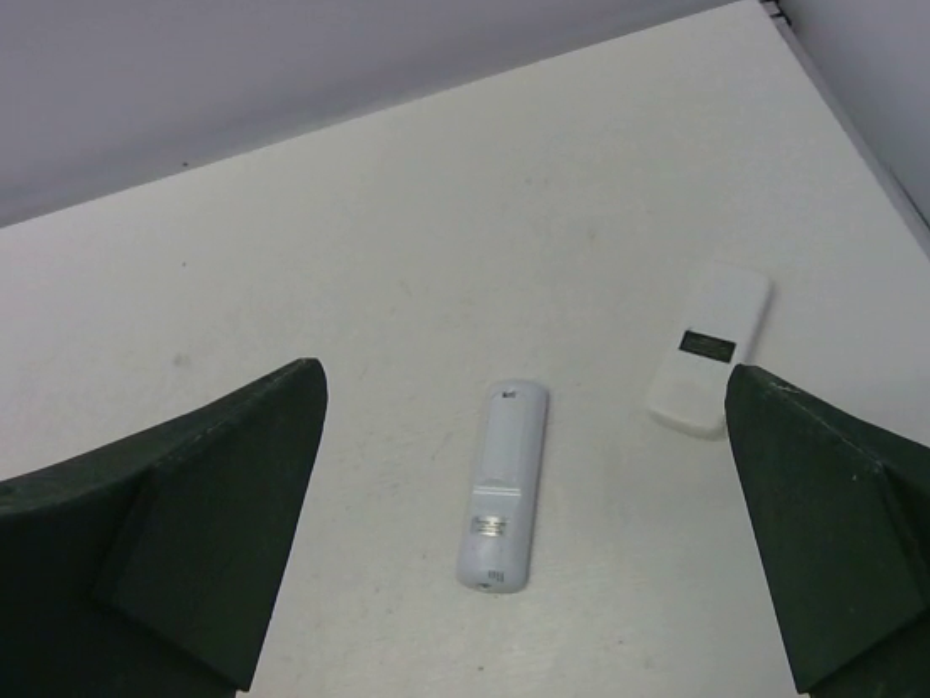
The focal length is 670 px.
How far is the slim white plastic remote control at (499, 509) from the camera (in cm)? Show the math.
Physical span ~ 14.1 cm
Endpoints: (490, 590), (514, 381)
Apparent span = sqrt((514 - 490)**2 + (590 - 381)**2) = 210 px
Distance from the camera = focal length * physical span / apparent span = 670 * 14.1 / 210 = 45.0 cm
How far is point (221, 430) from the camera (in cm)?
10.0
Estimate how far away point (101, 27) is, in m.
0.618
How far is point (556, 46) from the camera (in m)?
0.711
